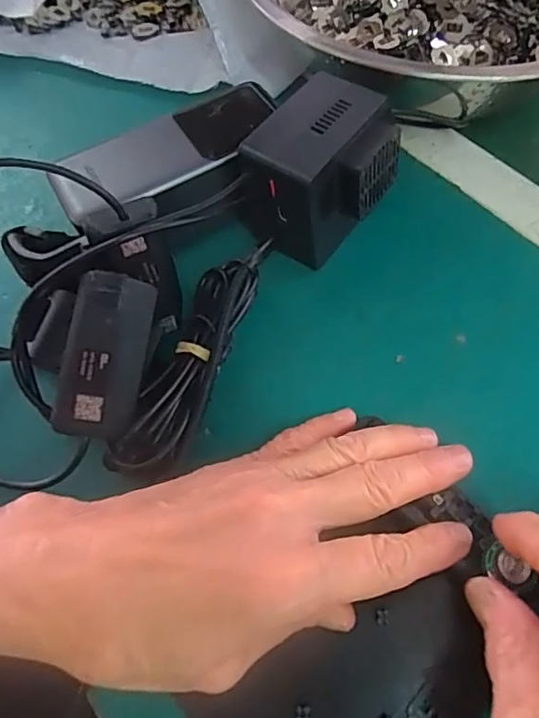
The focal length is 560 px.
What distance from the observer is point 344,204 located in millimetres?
291

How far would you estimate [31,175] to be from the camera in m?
0.38

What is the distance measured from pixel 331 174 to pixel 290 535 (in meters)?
0.16

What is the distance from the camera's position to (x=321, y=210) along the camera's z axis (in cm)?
27.8

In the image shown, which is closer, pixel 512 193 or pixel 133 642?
pixel 133 642

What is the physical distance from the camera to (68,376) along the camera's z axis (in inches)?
10.01

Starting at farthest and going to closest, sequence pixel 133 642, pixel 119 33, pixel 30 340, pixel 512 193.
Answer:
pixel 119 33, pixel 512 193, pixel 30 340, pixel 133 642

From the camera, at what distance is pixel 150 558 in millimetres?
201

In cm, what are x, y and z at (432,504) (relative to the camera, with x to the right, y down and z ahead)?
(7.1, 5.9, 23.5)

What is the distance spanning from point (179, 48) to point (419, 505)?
37.6cm

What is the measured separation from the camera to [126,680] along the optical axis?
197mm

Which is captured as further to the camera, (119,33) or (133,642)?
(119,33)

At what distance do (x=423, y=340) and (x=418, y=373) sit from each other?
19mm

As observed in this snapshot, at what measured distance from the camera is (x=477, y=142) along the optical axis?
13.57 inches

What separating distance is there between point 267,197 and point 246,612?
0.18m

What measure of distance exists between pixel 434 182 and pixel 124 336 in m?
0.21

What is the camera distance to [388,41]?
0.32 meters

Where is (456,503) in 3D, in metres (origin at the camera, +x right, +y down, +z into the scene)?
(0.082, 0.059, 0.235)

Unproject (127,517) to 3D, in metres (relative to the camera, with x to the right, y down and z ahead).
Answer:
(-0.046, 0.053, 0.216)

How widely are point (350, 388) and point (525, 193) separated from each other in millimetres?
172

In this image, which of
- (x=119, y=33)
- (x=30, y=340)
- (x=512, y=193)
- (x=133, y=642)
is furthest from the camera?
(x=119, y=33)

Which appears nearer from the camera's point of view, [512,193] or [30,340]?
[30,340]

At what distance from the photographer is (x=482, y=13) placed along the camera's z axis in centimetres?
32.1
